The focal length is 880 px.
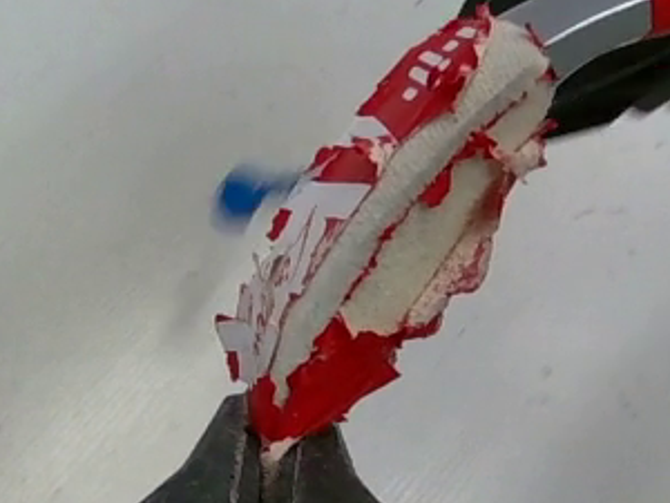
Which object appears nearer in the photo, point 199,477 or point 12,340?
point 199,477

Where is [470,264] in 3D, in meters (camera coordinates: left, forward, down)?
(-0.018, 0.116, 0.002)

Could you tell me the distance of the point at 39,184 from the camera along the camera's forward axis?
16.76 inches

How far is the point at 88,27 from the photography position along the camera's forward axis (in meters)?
0.468

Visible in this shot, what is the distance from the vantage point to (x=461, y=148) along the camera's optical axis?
4.26 inches

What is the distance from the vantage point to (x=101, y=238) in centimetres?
42.5

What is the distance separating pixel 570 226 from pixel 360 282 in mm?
423

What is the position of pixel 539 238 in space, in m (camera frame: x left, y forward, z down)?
(-0.116, 0.504, -0.007)

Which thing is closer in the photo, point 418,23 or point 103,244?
point 103,244

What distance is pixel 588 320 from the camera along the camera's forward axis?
0.493 m

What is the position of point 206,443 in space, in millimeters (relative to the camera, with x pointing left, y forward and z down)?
(18, 120, 27)

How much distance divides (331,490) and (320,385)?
0.80 inches

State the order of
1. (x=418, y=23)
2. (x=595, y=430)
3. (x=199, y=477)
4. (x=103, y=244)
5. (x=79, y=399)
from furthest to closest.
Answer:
(x=418, y=23), (x=595, y=430), (x=103, y=244), (x=79, y=399), (x=199, y=477)

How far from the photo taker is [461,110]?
107 millimetres

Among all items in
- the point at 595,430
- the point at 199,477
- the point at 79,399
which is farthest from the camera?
the point at 595,430

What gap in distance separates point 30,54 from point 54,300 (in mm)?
133

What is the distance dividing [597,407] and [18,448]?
297 mm

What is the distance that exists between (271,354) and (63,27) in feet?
1.291

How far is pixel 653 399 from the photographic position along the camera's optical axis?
1.595 ft

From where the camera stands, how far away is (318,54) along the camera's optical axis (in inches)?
19.95

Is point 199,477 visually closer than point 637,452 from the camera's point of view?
Yes

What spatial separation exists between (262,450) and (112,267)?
12.43 inches

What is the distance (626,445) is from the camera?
0.469 metres
